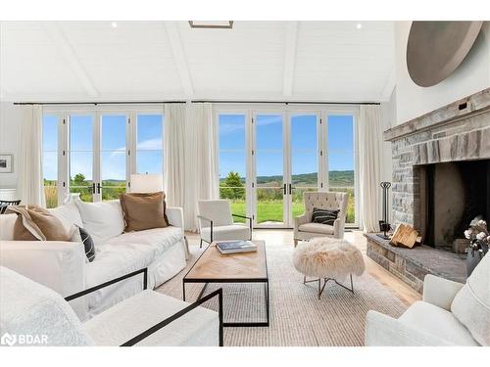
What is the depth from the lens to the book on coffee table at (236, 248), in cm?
261.7
